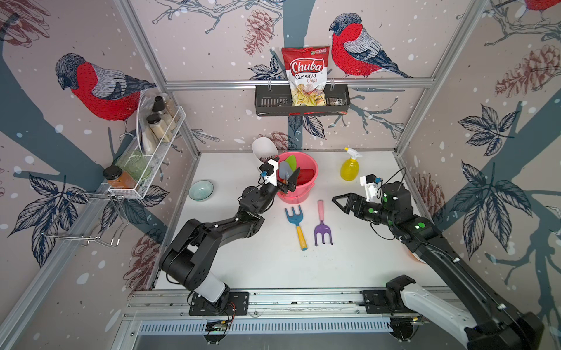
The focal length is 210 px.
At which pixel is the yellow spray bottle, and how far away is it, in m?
(349, 169), 1.113 m
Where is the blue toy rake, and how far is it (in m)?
(297, 219), 0.936 m
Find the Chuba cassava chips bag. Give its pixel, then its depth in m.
(306, 68), 0.817 m
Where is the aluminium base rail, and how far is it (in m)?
(141, 304), 0.762 m
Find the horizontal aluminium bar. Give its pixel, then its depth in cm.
(254, 85), 92.8 cm
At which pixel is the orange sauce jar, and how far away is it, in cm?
(124, 180), 62.3 cm
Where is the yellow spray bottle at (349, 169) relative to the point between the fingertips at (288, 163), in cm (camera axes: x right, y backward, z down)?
32.2, -33.5, 2.4
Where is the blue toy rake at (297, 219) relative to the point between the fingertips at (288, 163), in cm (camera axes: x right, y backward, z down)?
3.8, -15.8, 24.6
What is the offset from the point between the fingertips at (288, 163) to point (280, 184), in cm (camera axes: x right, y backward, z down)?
-2.7, 6.1, 7.4
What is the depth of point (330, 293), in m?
0.788
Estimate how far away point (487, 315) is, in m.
0.400
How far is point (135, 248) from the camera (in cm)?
79.4
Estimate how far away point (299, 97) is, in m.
0.887
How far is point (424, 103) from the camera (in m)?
1.016
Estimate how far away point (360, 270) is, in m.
0.831
